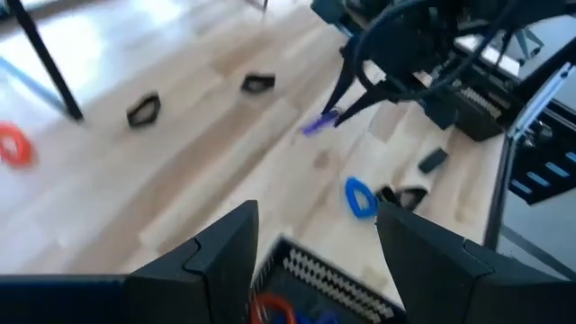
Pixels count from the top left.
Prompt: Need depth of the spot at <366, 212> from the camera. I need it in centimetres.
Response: 38.4

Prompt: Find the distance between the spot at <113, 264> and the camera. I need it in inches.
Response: 11.5

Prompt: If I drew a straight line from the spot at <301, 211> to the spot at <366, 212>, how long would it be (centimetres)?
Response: 8.7

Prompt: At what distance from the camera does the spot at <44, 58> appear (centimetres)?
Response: 27.9

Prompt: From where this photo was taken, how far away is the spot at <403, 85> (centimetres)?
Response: 28.5

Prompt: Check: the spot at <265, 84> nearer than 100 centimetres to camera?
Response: Yes.

